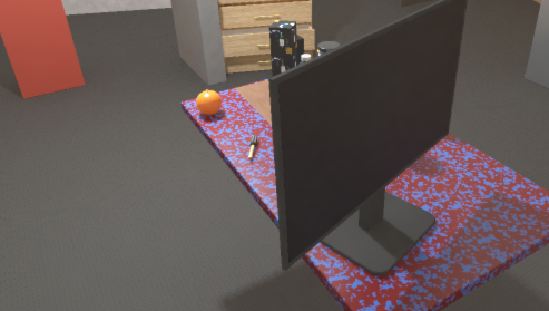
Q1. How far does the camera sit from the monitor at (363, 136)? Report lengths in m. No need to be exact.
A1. Roughly 0.83m.

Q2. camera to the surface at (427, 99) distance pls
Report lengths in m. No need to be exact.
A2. Depth: 0.96m.

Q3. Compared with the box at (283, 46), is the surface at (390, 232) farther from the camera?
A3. no

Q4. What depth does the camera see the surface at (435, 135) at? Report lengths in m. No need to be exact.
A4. Estimated at 1.06m.

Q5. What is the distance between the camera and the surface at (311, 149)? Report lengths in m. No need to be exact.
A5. It's roughly 0.73m from the lens.

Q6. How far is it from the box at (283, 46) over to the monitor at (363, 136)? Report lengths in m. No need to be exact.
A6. Around 0.80m.

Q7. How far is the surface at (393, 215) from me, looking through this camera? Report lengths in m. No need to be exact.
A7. I'd estimate 1.04m.

